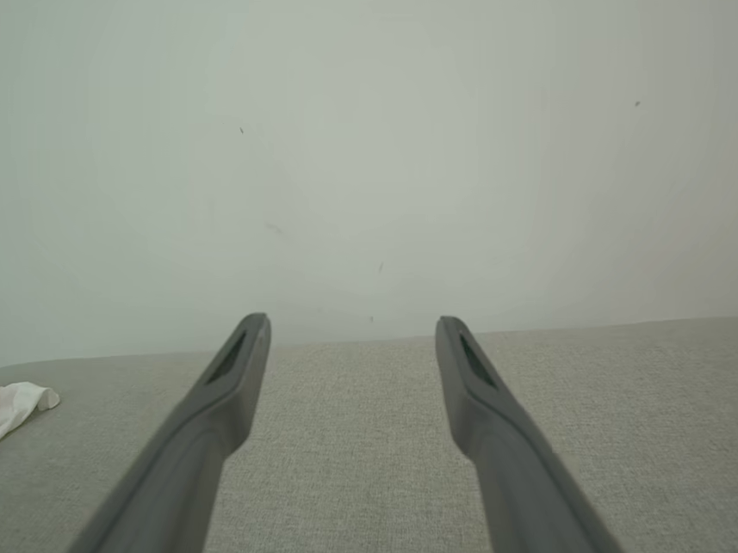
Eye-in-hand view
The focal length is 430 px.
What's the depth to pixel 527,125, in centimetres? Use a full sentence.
Seen from the camera, pixel 527,125 lies at a depth of 57.5 cm.

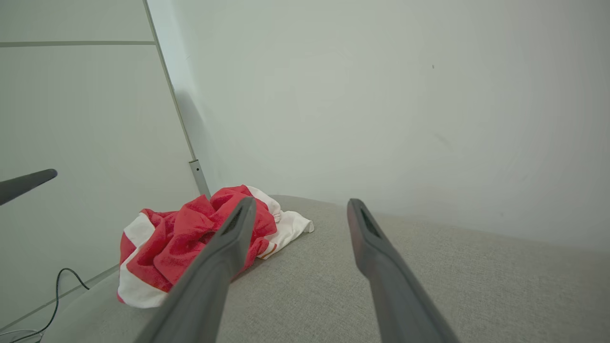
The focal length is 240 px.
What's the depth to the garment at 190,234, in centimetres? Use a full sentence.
Seen from the camera, the garment at 190,234 lies at a depth of 29.3 cm.

